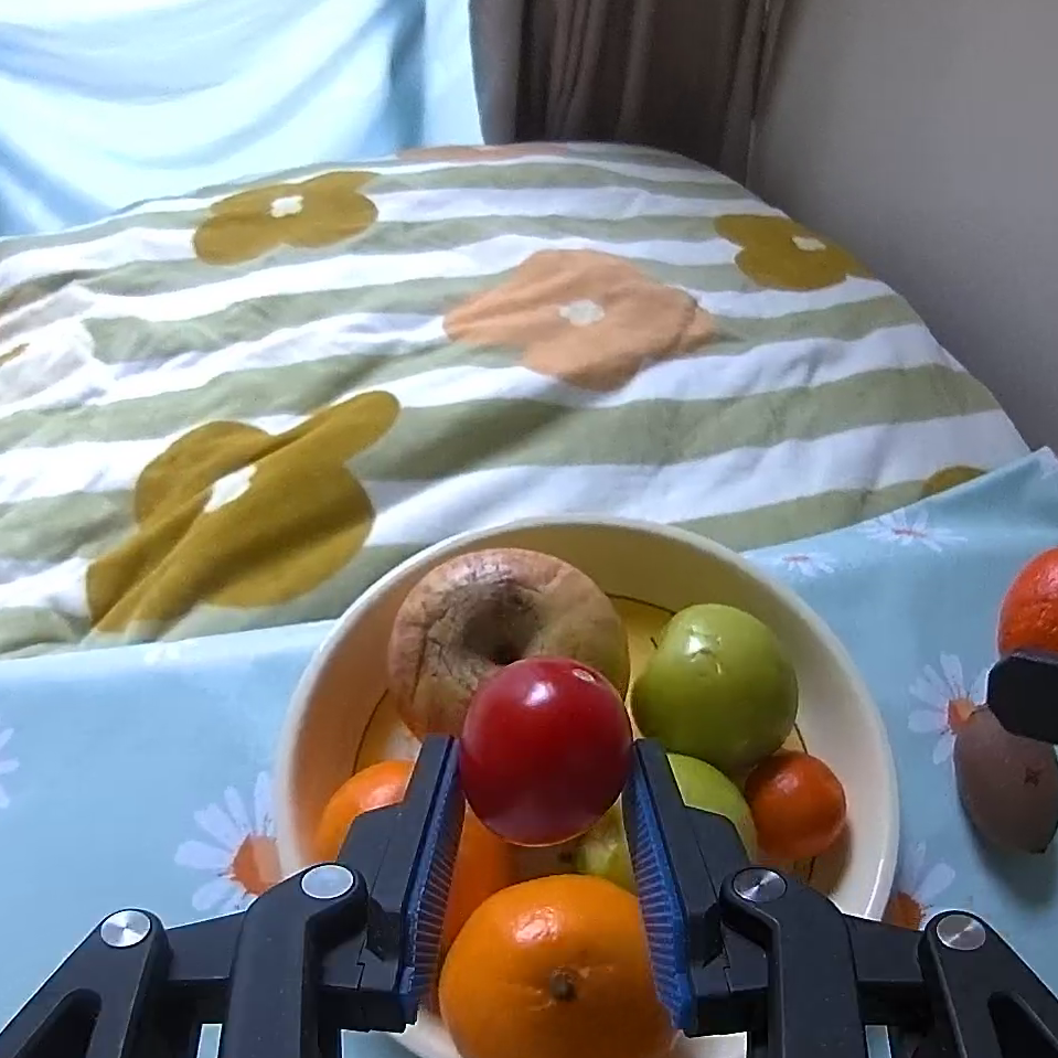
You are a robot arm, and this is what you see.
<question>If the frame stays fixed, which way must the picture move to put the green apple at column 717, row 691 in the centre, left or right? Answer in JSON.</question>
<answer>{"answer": "left"}</answer>
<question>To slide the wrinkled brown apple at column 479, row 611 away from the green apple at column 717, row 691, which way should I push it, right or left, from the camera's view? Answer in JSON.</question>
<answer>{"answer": "left"}</answer>
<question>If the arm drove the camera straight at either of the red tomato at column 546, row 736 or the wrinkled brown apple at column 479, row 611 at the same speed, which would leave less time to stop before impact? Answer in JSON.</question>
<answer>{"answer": "the red tomato"}</answer>
